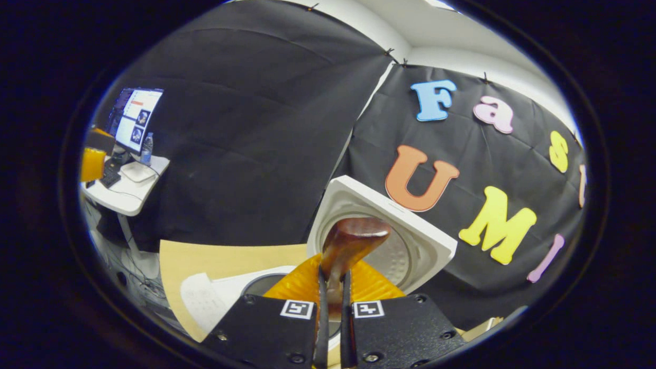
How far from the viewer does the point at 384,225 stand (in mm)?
79

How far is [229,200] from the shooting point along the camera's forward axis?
3.057 feet

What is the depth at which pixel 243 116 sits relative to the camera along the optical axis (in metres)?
0.829

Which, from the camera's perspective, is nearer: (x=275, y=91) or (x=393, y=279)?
(x=393, y=279)

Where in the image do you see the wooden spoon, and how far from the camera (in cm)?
(350, 243), 7.6 cm

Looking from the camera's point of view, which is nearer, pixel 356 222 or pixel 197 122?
pixel 356 222

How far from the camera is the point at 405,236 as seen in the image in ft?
0.647

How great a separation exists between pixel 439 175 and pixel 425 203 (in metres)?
0.160

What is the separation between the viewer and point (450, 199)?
1.969ft

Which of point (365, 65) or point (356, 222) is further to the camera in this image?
point (365, 65)

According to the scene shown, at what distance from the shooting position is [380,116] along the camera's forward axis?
2.710 ft

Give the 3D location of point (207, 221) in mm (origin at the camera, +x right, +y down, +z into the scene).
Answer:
(-819, 274, 911)

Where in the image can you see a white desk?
[125,193]

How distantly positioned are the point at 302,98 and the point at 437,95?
75.5cm

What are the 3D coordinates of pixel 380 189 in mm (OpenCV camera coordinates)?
(251, 27, 792)

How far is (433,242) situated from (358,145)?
31.04 inches

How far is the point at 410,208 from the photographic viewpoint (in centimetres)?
69.7

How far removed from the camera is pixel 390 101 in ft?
2.583

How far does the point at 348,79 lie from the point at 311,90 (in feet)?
0.712
